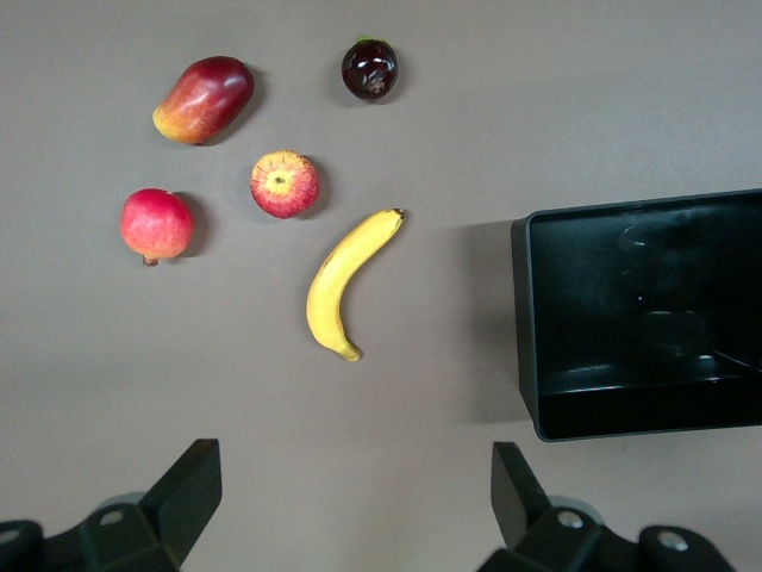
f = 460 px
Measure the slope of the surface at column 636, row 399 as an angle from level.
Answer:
~88 deg
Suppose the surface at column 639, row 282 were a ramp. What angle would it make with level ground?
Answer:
~0 deg
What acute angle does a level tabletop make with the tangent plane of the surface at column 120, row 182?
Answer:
~0 deg
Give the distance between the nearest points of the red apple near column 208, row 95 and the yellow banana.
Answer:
~18 cm
